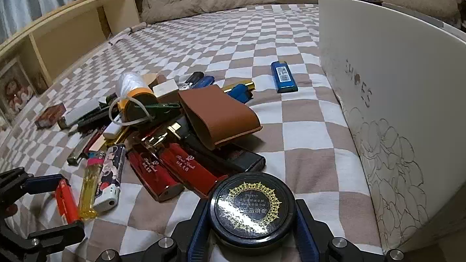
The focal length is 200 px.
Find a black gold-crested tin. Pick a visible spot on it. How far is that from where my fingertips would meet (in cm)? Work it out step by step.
Where the fingertips would meet: pixel (254, 208), depth ≈ 12.9 cm
Black gold-crested tin: pixel (251, 213), depth ≈ 10.2 cm
Ahead = object depth - fingertip depth = 10.2 - 12.9 = -2.7 cm
Right of the fingertips ≈ -0.2 cm
Down from the fingertips ≈ -0.5 cm
Distance = √(ahead² + right² + down²) = √((-2.7)² + (-0.2)² + (-0.5)²) = 2.8 cm
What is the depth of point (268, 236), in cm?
9.4
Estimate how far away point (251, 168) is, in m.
0.14
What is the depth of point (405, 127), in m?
0.08
